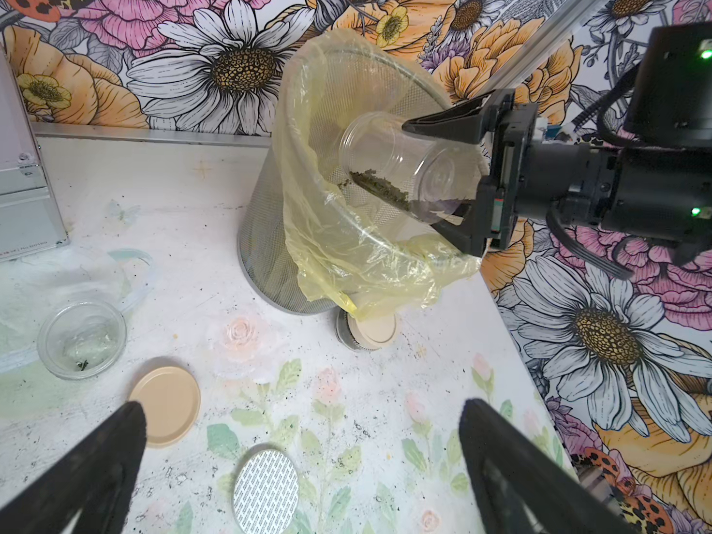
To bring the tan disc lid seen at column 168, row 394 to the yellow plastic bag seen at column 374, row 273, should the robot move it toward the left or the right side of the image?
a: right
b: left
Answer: a
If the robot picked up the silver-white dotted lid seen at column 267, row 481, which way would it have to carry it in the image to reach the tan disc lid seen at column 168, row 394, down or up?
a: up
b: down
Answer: a
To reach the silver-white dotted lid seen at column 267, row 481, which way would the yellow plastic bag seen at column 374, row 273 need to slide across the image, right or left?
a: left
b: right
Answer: a
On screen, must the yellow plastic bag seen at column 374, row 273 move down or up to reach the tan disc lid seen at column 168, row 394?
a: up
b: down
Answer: b
